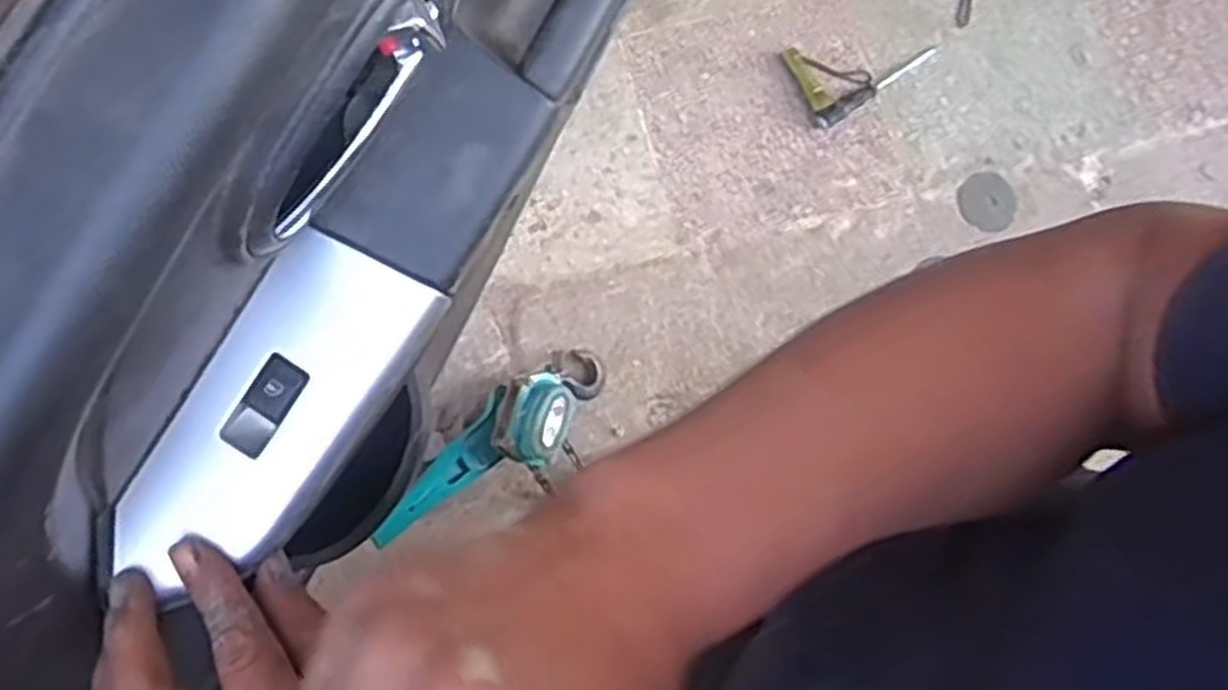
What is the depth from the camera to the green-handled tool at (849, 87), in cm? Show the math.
Opposite edges: (779, 54), (937, 53)
True span across the view ≈ 26.7 cm
Span in the image = sqrt((937 - 779)^2 + (54 - 53)^2) = 158 px
Focal length ≈ 900 px
Distance from the camera = focal length * true span / span in the image = 900 * 26.7 / 158 = 152.1 cm
